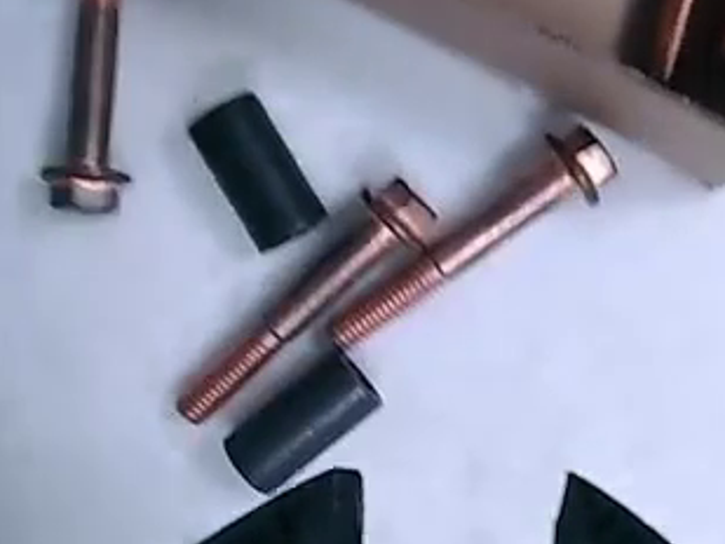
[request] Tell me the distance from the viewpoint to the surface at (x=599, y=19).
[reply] 0.246 meters
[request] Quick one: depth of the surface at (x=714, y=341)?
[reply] 0.245 meters
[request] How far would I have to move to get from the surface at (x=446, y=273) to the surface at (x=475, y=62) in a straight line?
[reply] 0.051 meters
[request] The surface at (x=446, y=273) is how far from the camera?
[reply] 0.240 meters
